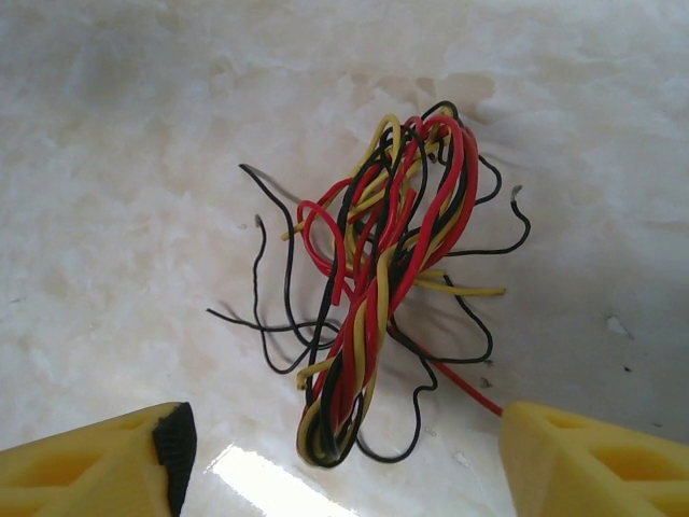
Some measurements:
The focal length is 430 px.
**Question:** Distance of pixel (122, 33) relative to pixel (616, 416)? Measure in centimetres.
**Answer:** That's roughly 37 cm.

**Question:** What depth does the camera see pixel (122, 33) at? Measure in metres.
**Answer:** 0.30 m from the camera.

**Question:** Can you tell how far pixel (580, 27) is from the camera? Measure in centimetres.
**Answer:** Estimated at 20 cm.

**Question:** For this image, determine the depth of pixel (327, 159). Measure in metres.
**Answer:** Maybe 0.22 m.

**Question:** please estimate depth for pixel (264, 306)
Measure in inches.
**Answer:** Approximately 8 in.

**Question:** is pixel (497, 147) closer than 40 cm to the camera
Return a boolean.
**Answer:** True

